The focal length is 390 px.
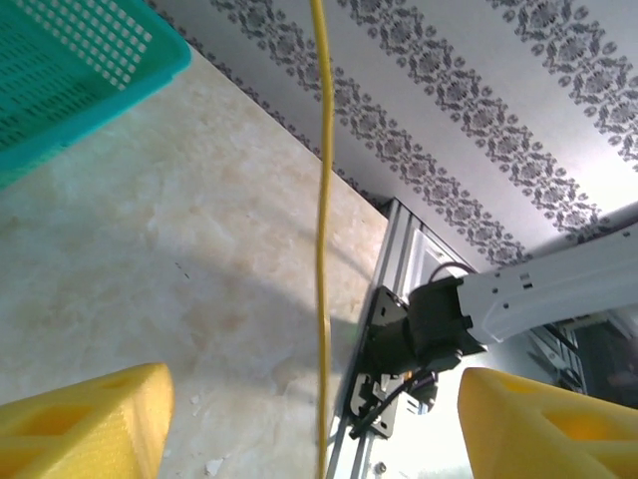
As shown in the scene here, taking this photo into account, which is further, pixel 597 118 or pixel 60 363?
pixel 597 118

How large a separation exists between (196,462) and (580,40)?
64.7 centimetres

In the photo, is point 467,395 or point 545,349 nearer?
point 467,395

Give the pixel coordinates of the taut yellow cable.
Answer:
(321,249)

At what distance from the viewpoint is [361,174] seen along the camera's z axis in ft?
2.359

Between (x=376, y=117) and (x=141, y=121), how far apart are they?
1.192 ft

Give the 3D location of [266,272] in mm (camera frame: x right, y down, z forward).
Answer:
(-54, 36, 468)

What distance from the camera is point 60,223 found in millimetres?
352

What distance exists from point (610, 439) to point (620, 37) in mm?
609

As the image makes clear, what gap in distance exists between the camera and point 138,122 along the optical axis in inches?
18.04

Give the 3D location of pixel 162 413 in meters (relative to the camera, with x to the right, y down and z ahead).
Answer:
(-0.034, 0.039, 0.090)

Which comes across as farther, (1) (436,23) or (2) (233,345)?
(1) (436,23)

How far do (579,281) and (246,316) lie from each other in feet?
1.047

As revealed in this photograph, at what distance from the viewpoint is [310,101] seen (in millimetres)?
659

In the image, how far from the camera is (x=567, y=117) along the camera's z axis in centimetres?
55.8

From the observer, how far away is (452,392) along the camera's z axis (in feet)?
1.873

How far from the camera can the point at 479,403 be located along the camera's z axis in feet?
0.275

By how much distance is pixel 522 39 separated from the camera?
51.4 centimetres
